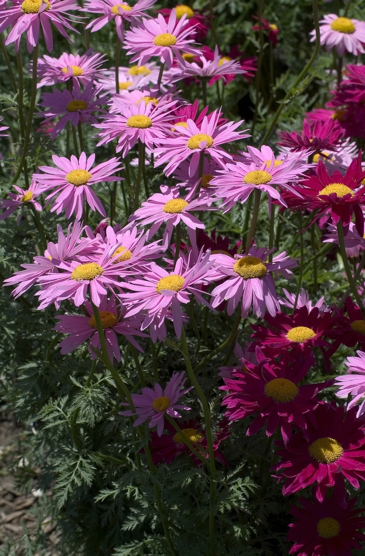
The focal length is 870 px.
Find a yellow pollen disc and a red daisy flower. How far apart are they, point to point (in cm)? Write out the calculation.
Yellow pollen disc: pixel (281, 390), depth ≈ 53.9 cm
Red daisy flower: pixel (271, 395), depth ≈ 54.1 cm
Difference across the image ≈ 0.6 cm
Depth difference = 54.1 - 53.9 = 0.2 cm
Total distance = √(difference across the image² + depth difference²) = √(0.6² + 0.2²) = 0.6 cm
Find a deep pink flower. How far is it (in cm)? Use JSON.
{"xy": [158, 403], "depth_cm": 54.6}
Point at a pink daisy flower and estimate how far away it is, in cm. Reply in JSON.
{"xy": [198, 143], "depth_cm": 56.7}
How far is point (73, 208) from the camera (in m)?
0.563
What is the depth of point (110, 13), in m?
0.665
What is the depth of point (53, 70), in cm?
68.3
